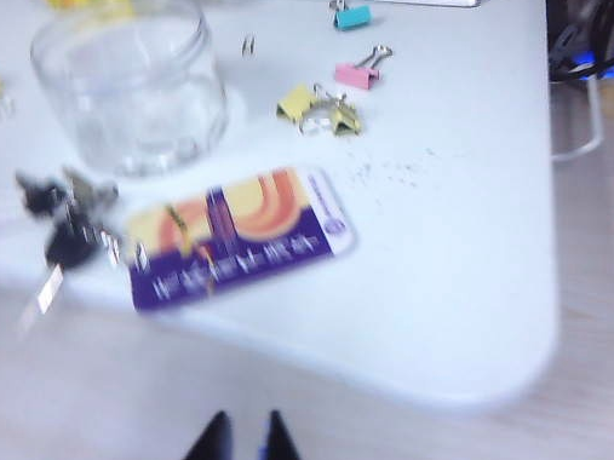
- Quick one: depth of point (391, 448)?
- 0.273 meters
- Quick one: depth of point (61, 191)?
- 0.305 meters
- Quick one: depth of point (512, 285)?
- 0.256 meters
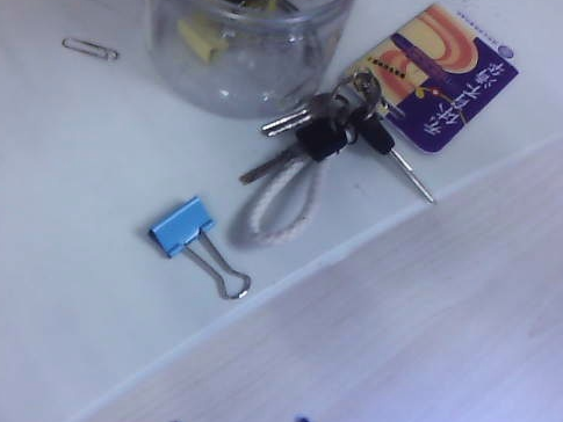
- Quick one: depth of point (36, 307)?
- 0.209 meters
- Quick one: depth of point (406, 36)?
- 0.315 meters
- Quick one: depth of point (70, 16)?
- 0.275 meters
